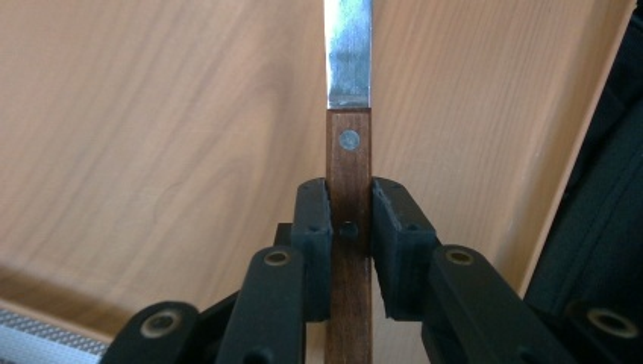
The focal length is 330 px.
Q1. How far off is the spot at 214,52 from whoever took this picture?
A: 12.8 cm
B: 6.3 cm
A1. A

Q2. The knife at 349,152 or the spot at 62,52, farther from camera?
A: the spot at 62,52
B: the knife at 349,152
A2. A

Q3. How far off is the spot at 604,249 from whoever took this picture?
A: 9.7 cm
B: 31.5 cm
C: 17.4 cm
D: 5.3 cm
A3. C

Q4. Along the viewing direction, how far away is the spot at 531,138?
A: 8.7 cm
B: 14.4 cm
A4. B

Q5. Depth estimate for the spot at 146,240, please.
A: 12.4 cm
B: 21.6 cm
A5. A

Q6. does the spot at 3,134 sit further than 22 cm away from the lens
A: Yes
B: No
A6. B

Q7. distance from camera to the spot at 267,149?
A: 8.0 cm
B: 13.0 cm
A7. B

